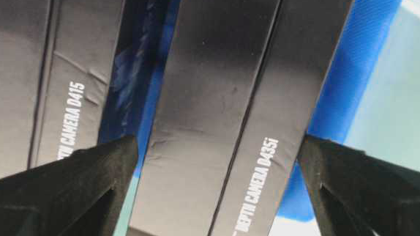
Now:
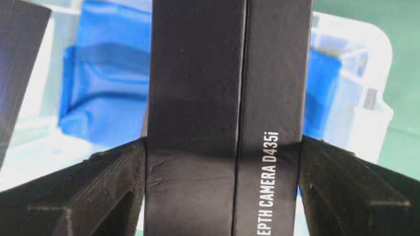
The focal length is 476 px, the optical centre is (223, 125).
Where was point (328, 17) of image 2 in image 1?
out of view
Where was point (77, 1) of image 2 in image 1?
out of view
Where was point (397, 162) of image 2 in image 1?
out of view
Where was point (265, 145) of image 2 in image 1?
moved
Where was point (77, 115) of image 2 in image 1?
out of view
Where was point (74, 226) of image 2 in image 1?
on the gripper
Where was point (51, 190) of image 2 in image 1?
on the gripper
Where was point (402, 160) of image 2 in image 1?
out of view
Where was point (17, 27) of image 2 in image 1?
out of view
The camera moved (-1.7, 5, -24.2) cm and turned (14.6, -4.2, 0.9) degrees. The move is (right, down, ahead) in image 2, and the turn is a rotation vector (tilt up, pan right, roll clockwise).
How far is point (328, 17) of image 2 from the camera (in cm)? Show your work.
In image 1: out of view, so can't triangulate
Estimated depth ≈ 33.6 cm
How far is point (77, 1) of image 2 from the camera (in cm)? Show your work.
In image 1: out of view, so can't triangulate
Estimated depth ≈ 51.2 cm
